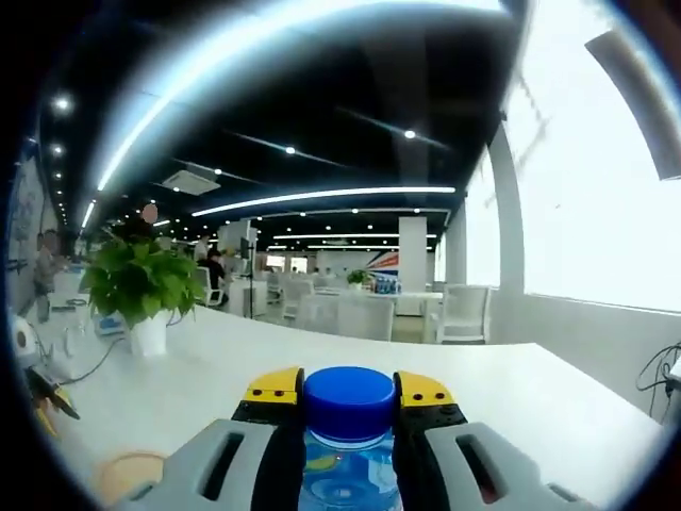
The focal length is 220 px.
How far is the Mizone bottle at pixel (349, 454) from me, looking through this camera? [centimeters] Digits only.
6.6
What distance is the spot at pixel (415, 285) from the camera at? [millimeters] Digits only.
4692
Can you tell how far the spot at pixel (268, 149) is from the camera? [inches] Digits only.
111.4
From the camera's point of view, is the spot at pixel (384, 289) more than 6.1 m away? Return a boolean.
false
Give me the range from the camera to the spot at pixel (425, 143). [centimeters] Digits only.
265.0
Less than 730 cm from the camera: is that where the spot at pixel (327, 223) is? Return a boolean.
true
